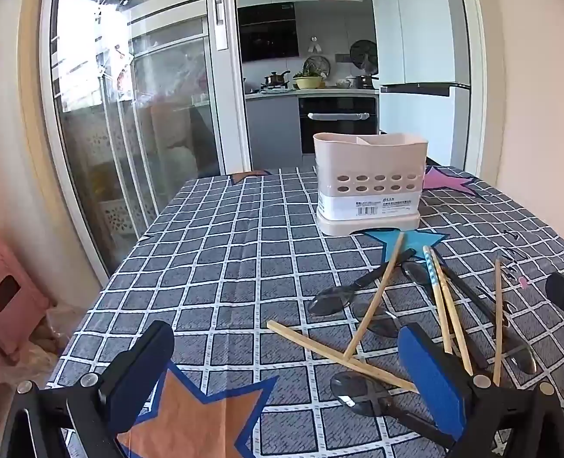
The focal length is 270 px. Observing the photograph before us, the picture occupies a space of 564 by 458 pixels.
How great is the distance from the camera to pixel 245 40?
197.2 centimetres

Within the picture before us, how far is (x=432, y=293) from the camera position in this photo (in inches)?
9.58

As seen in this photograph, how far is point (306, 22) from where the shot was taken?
189.4cm

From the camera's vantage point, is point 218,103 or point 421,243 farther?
point 218,103

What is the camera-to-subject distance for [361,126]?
191.4 cm

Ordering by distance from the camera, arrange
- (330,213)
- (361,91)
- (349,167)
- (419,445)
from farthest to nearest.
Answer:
(361,91) > (330,213) > (349,167) > (419,445)

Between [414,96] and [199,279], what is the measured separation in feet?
3.42

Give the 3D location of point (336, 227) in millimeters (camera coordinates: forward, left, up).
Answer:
(360, -74, 2)

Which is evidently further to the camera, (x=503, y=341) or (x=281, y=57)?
(x=281, y=57)

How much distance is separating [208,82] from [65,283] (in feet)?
3.33

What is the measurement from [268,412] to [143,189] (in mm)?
744

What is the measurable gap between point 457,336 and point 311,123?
1.96 metres

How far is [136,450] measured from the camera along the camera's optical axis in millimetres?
121

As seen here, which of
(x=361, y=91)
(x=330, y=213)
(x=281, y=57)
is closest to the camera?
(x=330, y=213)

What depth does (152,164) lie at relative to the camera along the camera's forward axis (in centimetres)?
71.3

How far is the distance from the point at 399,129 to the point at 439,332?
1.16 metres

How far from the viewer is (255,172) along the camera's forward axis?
26.34 inches

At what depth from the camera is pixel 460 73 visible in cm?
55.2

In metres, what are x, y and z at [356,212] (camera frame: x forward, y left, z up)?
(0.352, -0.100, 0.023)

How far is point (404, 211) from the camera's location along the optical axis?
0.35 meters

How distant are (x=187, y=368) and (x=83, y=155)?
897mm

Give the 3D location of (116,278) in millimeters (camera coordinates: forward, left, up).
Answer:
(320, 232, -66)

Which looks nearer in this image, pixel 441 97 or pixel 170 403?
pixel 170 403
